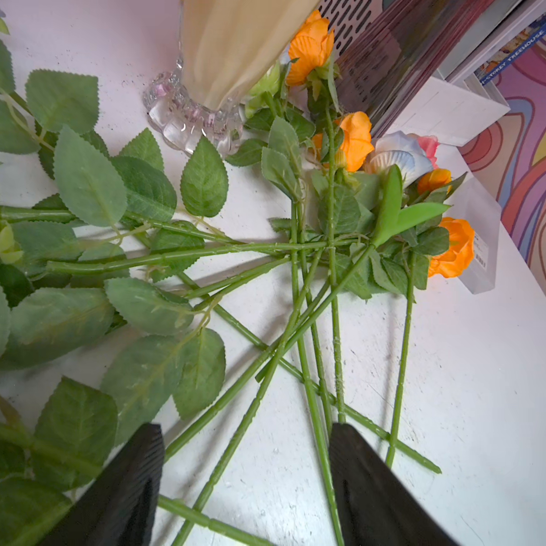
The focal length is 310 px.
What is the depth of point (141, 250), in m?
0.209
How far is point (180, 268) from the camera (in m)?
0.210
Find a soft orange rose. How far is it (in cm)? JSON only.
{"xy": [438, 177], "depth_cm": 34.5}
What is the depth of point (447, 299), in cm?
36.9
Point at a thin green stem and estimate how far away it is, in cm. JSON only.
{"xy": [74, 268], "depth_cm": 16.9}
